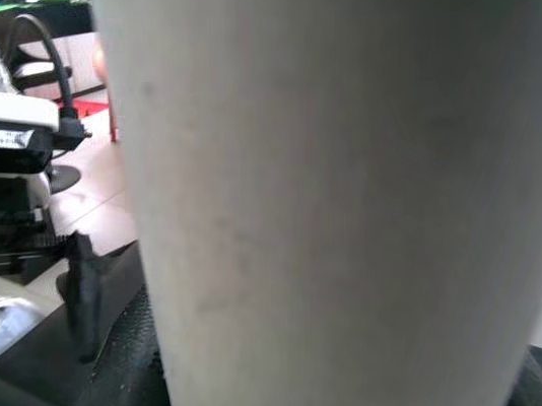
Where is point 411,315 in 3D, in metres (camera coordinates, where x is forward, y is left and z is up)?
(0.054, -0.018, -0.014)

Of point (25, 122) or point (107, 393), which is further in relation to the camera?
point (25, 122)

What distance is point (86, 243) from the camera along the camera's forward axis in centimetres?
26.7

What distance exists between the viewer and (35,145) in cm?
18.5

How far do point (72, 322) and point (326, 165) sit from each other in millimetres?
222

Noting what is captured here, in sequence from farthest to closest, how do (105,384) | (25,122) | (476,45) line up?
(25,122), (105,384), (476,45)

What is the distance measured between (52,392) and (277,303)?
8.85 inches

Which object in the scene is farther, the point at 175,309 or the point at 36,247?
the point at 36,247

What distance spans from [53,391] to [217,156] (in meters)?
0.23

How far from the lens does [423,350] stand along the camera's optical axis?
0.184 ft

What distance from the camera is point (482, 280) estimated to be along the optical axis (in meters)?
0.05

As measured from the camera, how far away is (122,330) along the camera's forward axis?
0.07 m

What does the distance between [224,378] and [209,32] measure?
0.05 m

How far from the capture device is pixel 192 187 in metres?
0.05

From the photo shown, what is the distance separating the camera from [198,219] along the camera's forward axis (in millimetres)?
53

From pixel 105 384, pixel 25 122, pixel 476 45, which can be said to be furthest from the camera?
pixel 25 122

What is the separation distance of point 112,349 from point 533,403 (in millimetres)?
68

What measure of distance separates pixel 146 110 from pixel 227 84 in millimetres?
13

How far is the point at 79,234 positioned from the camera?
0.889 ft

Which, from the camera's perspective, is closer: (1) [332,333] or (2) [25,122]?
(1) [332,333]

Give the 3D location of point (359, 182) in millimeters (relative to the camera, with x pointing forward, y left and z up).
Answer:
(47, -10, 2)

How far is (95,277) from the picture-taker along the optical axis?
0.791 feet

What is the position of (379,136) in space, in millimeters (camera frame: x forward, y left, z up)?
(45, -12, 7)
